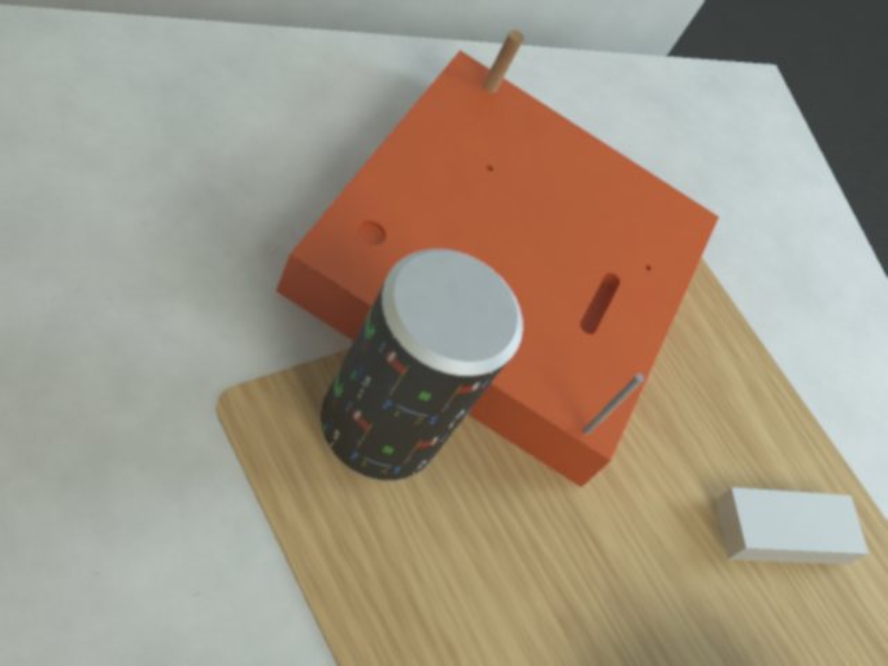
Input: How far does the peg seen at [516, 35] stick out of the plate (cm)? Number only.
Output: 4
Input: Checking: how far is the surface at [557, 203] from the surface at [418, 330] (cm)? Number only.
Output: 22
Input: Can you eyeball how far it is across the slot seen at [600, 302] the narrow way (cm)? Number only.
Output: 1
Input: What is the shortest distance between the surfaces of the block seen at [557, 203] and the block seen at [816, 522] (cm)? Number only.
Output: 7
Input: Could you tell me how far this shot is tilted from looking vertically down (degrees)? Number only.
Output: 38
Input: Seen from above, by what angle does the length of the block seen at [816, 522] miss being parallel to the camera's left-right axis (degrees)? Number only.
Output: 5
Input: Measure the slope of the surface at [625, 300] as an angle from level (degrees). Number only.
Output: 0
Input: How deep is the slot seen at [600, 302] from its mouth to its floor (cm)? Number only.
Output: 1
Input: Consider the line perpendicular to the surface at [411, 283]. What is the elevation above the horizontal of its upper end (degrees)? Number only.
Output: 90
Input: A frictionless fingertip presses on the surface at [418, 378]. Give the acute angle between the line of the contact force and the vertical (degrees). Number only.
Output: 90
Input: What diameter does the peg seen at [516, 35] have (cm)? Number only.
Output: 1
